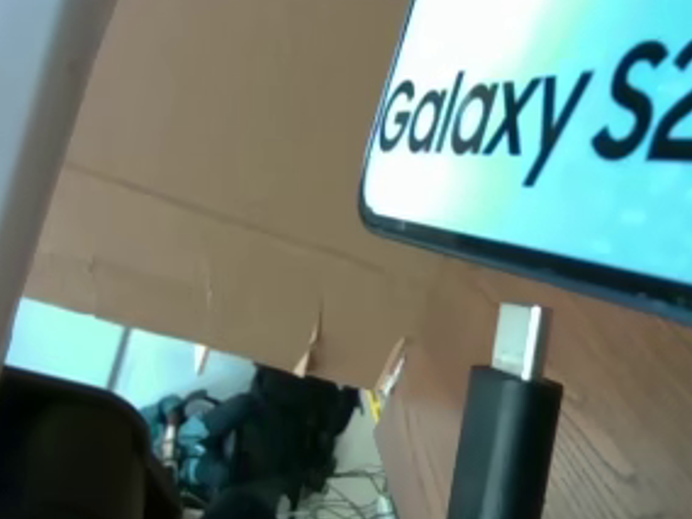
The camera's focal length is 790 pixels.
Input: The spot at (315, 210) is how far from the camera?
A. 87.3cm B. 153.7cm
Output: A.
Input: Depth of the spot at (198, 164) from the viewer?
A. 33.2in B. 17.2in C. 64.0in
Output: A.
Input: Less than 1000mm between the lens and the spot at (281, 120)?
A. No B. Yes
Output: B.
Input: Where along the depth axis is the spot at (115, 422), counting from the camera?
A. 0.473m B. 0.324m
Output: B.
